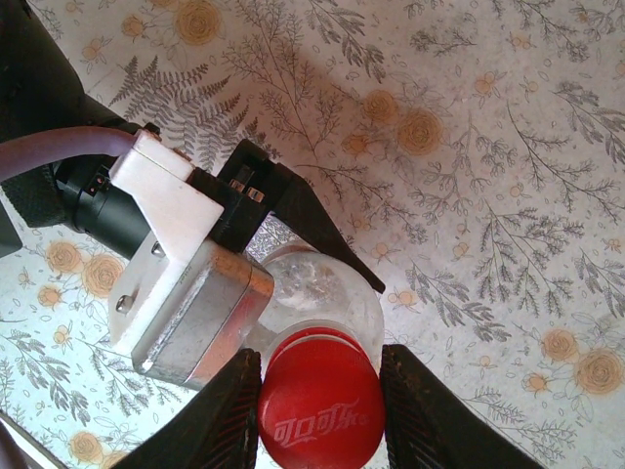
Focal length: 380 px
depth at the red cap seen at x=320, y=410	3.3 inches.
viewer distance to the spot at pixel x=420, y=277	13.0 inches.
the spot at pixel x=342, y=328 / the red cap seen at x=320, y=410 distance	1.0 inches.
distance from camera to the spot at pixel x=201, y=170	4.4 inches.
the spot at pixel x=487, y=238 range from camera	12.8 inches.
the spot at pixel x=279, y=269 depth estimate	6.4 inches.
